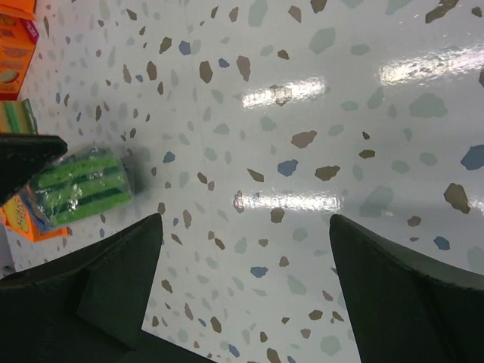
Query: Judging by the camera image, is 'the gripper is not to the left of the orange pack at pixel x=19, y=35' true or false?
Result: true
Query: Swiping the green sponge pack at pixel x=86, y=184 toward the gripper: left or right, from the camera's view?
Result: right
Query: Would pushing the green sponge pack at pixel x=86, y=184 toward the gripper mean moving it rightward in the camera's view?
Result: yes
